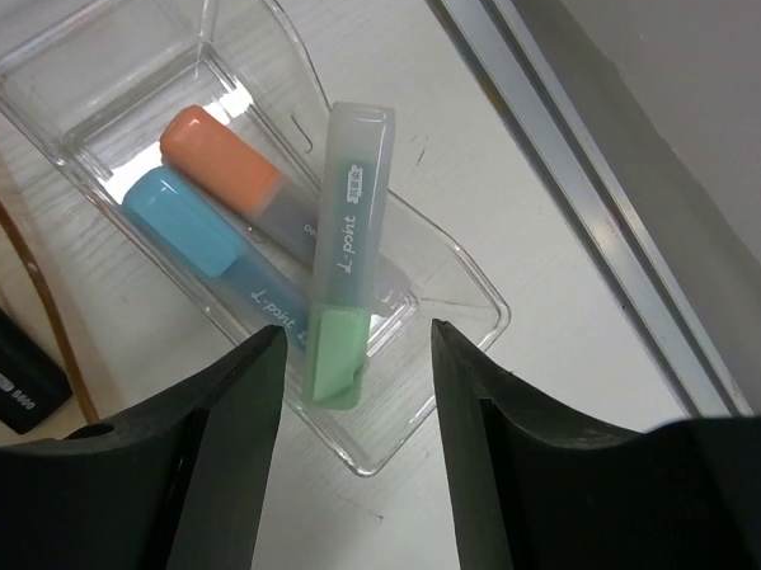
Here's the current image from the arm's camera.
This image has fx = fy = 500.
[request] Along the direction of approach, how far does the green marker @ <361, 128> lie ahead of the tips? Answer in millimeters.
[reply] 60 mm.
